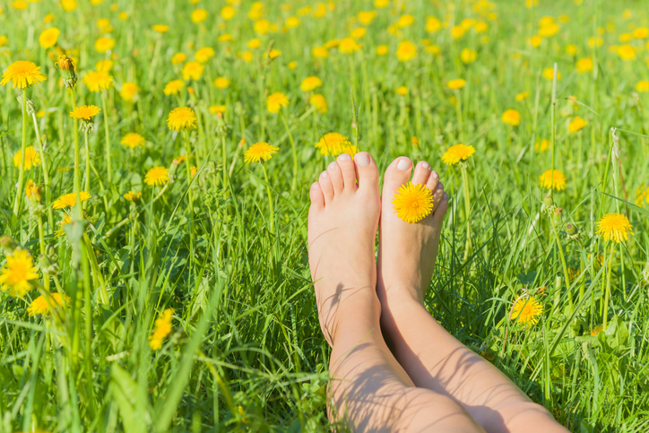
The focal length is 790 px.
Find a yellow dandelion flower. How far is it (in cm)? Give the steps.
Pixel: (412, 202)
Edges: (394, 211), (432, 193)
Size in the image = √((432 − 394)² + (211 − 193)²) = 42 px
True size ≈ 5.0 cm
Depth = focal length × true size ÷ size in the image = 790 × 5.0 ÷ 42 = 94.0 cm
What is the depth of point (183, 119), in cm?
93.1
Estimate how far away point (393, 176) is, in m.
1.006
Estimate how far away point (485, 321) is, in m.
0.882
